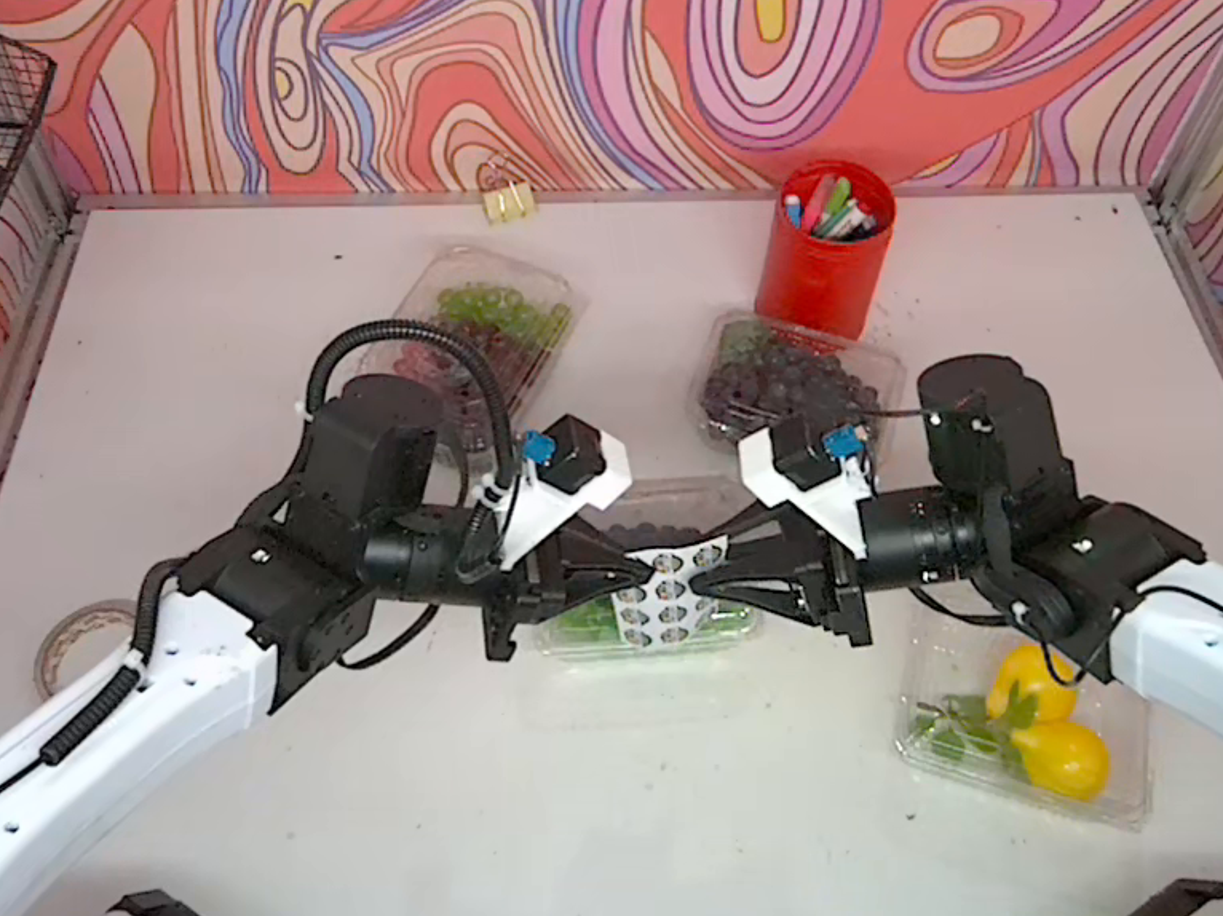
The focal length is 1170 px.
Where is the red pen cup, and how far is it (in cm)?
(831, 233), 105.9 cm
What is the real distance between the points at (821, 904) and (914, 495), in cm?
33.4
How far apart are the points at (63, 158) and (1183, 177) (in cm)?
116.8
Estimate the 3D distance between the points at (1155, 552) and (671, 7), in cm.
68.7
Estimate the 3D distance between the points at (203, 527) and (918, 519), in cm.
39.7
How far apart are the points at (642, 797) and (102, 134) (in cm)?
83.1
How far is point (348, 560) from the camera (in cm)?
61.6
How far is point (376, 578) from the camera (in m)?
0.62
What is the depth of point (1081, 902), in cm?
82.4
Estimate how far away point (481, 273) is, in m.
1.11
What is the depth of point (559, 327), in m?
1.10
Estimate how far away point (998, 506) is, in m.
0.62
